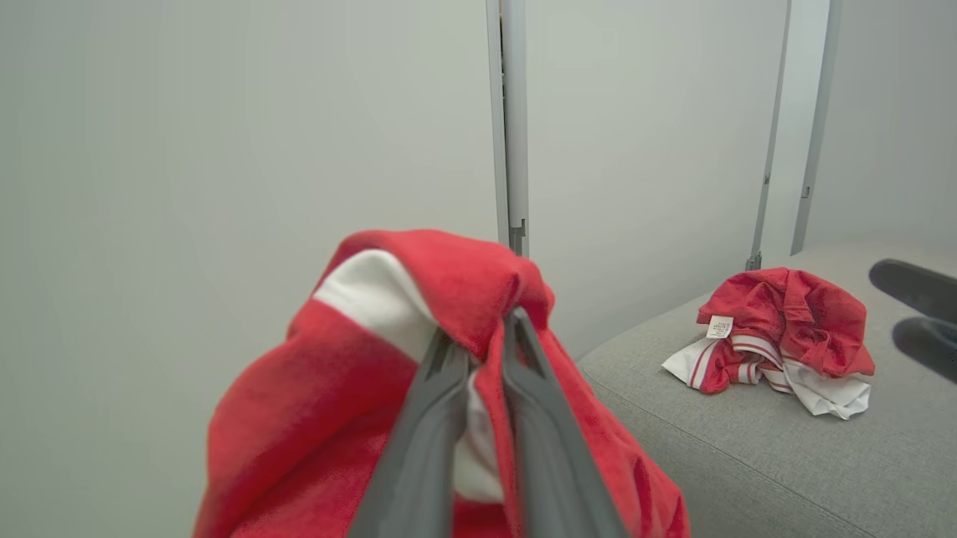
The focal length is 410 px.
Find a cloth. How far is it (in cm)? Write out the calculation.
Pixel: (794, 348)
Edge pixels: (766, 381), (789, 269)
Size in the image = sqrt((789 - 766)^2 + (381 - 269)^2) = 114 px
Real size: about 12.8 cm
Depth = focal length * real size / size in the image = 410 * 12.8 / 114 = 46.0 cm
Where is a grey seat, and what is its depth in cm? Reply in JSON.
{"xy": [865, 509], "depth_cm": 32.6}
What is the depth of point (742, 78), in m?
1.092
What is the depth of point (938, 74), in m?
0.899
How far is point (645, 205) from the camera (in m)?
0.989
